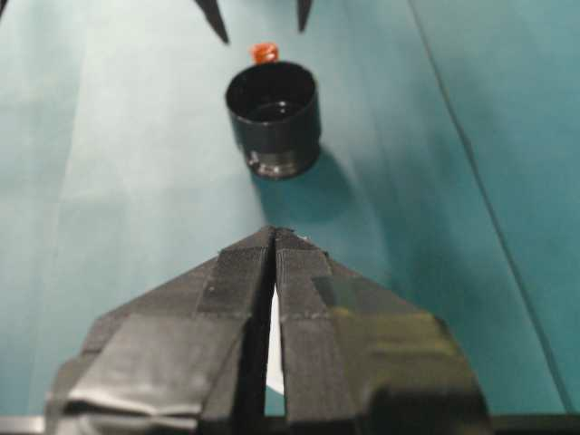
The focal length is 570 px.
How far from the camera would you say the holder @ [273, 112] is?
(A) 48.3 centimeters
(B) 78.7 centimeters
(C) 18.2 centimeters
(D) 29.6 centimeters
(A) 48.3 centimeters

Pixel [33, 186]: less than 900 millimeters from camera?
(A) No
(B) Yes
(B) Yes

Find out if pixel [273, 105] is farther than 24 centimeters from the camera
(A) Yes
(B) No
(A) Yes

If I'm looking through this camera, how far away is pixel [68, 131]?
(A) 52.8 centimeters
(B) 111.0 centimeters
(A) 52.8 centimeters

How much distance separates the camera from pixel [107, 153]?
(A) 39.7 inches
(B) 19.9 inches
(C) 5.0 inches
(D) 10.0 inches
(B) 19.9 inches

